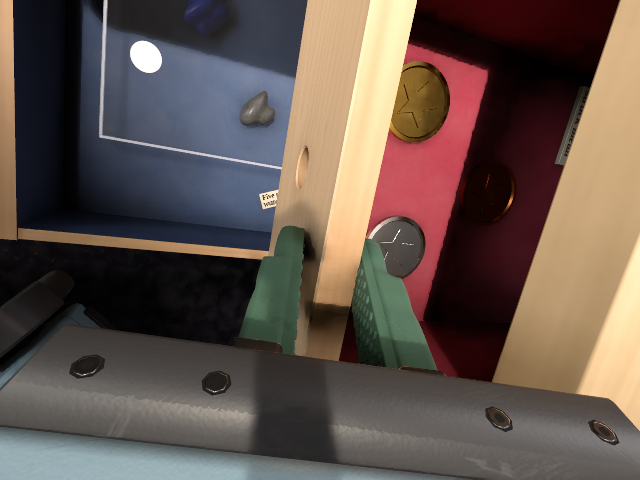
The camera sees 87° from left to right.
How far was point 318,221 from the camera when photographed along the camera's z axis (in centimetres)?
13.6

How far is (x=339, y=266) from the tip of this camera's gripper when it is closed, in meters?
0.024

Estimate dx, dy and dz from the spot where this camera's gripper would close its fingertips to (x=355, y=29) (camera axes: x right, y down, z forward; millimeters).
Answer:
(9, -80, -34)

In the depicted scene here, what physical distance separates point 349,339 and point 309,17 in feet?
0.647

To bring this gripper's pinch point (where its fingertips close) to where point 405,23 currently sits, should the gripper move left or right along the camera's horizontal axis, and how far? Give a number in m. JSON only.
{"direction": "right", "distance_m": 0.026}

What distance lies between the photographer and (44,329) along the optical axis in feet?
2.516

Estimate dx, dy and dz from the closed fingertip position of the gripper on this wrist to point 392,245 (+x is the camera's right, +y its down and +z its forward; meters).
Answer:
(0.050, -0.001, 0.091)

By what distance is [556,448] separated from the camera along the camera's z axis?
0.187 feet

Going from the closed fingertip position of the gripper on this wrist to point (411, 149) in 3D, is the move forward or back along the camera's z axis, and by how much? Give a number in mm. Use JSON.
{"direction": "forward", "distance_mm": 80}

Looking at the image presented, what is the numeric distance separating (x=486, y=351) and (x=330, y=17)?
234 millimetres

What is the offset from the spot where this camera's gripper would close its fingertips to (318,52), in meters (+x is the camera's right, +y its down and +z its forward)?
(-0.004, -0.097, 0.010)

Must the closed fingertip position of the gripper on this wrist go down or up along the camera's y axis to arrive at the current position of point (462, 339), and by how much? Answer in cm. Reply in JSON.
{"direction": "down", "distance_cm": 7.1}

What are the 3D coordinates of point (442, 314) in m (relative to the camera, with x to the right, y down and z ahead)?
(0.103, 0.063, 0.281)

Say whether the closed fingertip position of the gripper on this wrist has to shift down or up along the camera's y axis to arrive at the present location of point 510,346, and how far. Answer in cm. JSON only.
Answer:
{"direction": "down", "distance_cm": 4.6}

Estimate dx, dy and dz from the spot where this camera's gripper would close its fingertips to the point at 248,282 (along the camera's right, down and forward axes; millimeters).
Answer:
(-234, 132, 927)

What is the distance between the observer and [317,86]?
15.8 centimetres

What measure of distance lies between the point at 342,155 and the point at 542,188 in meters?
0.236

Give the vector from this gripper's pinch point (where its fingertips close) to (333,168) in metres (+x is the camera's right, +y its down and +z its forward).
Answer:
(0.002, -0.032, -0.027)

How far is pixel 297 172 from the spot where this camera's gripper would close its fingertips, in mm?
52

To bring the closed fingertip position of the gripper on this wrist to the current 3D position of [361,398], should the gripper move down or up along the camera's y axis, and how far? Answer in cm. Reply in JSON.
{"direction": "down", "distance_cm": 2.3}
